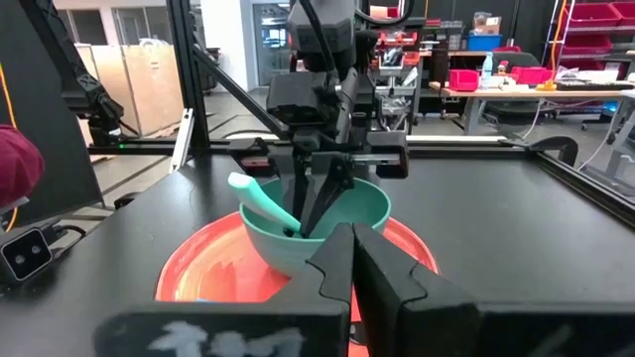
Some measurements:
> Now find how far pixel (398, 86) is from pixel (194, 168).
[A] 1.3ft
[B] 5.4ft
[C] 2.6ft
B
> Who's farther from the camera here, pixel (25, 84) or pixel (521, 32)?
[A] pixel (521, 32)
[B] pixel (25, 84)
A
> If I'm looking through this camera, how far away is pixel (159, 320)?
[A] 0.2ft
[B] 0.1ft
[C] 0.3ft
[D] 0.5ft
B
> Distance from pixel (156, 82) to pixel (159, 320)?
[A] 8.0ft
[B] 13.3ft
B
